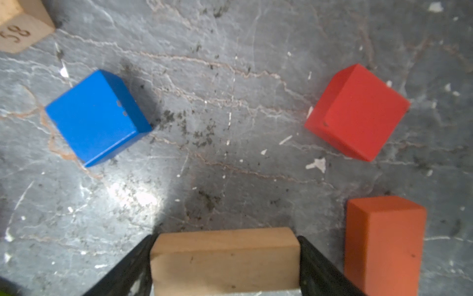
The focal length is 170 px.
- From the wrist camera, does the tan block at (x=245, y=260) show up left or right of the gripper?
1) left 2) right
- 2)
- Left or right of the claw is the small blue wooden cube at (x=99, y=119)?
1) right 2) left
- 2)
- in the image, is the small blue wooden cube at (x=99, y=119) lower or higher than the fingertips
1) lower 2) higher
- 2)
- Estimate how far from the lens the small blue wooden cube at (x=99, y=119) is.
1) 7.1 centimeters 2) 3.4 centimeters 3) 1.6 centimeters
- 1)
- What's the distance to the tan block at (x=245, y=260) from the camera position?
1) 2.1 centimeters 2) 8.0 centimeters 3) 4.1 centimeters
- 2)
